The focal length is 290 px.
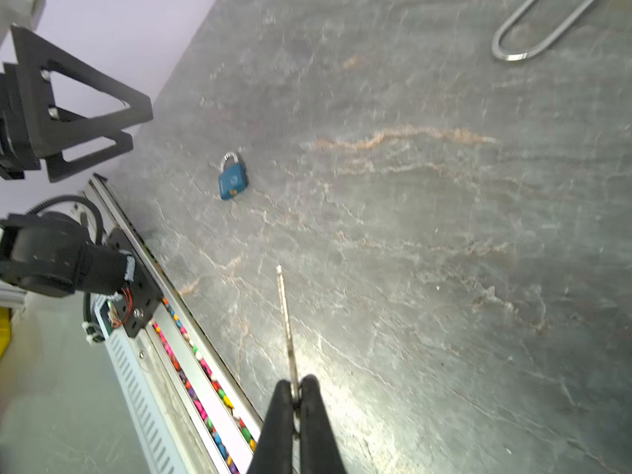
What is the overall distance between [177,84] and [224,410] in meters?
0.542

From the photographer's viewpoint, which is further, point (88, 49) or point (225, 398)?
point (88, 49)

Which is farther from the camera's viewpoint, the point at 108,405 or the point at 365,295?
the point at 108,405

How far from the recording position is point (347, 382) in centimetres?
24.1

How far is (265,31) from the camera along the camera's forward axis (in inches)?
17.57

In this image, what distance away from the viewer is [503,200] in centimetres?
22.9

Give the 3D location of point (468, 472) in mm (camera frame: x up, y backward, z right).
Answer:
(-140, -194, 96)

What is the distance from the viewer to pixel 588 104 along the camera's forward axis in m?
0.222

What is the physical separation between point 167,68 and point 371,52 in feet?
1.561

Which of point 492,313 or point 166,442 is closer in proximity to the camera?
point 492,313

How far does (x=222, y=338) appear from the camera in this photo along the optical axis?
1.023 feet

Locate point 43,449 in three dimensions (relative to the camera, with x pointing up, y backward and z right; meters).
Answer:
(-0.294, -0.400, -0.402)

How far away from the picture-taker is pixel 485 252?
224mm

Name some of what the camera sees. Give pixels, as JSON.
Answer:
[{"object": "key", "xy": [286, 322]}]

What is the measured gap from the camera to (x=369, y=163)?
0.291m

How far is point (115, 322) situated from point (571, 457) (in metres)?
0.487

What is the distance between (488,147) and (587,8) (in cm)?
12.5

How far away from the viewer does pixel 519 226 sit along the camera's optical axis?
0.219m
